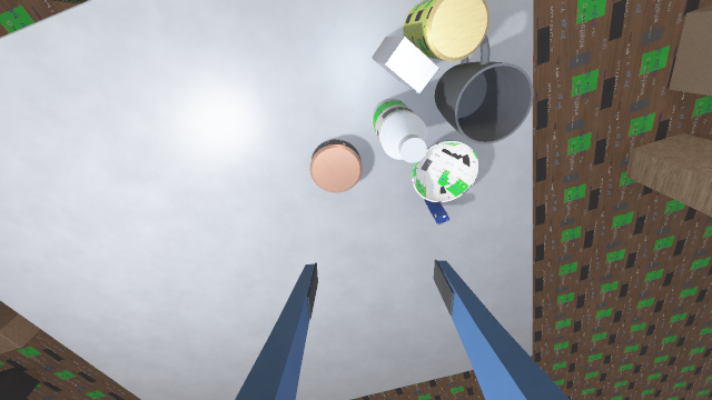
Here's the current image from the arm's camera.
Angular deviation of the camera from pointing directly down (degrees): 30 degrees
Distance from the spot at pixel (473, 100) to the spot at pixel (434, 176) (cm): 14 cm
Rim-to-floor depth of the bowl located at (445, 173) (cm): 4 cm
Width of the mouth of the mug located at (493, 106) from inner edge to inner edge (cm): 9 cm
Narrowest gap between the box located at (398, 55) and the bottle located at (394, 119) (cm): 3 cm
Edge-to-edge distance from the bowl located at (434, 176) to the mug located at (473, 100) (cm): 2 cm
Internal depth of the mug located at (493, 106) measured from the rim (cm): 10 cm
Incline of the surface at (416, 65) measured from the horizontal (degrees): 0 degrees
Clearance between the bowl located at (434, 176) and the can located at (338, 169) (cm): 8 cm
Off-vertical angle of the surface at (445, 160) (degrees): 90 degrees
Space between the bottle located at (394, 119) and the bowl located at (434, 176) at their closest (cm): 4 cm
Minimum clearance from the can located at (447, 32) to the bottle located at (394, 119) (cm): 7 cm
